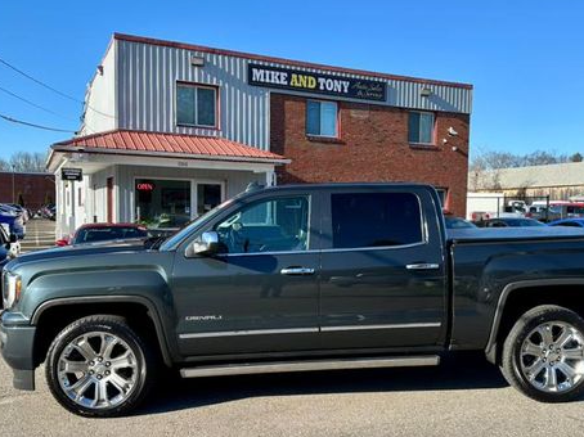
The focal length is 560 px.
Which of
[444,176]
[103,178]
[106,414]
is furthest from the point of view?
[444,176]

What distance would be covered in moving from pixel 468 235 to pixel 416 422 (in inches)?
66.2

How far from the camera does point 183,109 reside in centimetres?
1888

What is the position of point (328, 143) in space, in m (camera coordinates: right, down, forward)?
(1.38, -2.81, 20.95)

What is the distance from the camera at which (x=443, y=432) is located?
4.04 meters

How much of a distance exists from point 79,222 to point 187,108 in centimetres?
721

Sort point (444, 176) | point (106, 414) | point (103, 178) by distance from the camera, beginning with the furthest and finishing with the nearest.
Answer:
point (444, 176)
point (103, 178)
point (106, 414)

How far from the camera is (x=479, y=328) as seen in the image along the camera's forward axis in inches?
182

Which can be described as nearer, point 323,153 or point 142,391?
point 142,391

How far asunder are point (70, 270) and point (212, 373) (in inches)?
54.6

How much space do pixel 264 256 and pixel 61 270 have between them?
1594mm

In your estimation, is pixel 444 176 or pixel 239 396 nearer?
pixel 239 396

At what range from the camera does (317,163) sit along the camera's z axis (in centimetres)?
2078

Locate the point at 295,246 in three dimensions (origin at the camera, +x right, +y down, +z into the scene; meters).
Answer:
(0.03, 0.23, 4.66)

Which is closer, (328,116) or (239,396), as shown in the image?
(239,396)

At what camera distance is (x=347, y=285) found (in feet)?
14.9

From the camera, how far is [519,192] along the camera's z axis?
7594 cm

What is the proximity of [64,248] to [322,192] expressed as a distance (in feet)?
7.53

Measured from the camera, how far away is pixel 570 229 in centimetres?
520

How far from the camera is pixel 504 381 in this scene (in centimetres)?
522

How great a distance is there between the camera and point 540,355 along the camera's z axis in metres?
4.66

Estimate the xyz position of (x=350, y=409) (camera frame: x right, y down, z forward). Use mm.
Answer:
(482, 1571, 4545)

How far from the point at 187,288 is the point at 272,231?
0.85 m
